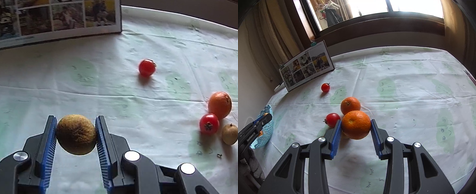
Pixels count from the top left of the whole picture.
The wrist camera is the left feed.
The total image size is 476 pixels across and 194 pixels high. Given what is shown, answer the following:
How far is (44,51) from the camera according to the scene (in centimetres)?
30.4

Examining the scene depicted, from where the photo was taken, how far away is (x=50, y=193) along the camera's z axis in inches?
5.92

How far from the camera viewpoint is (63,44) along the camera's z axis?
32.7 centimetres

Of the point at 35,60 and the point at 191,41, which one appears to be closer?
the point at 35,60

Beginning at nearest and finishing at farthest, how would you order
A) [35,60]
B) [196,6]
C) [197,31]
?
[35,60], [197,31], [196,6]

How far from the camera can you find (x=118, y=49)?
335mm

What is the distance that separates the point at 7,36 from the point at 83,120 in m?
0.283

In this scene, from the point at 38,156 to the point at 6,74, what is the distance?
0.232 meters

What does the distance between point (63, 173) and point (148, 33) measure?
13.31 inches

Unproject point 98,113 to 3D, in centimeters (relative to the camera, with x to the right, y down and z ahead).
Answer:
(-2.6, 2.0, 22.8)

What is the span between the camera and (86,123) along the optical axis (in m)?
0.116

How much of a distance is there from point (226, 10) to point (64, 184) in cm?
94.5

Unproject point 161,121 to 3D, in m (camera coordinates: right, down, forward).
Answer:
(0.056, 0.032, 0.235)

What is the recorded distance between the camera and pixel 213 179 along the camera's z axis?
18.3 centimetres

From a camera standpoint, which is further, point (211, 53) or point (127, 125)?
point (211, 53)

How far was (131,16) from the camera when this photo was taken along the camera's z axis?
439mm

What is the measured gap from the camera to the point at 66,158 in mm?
180
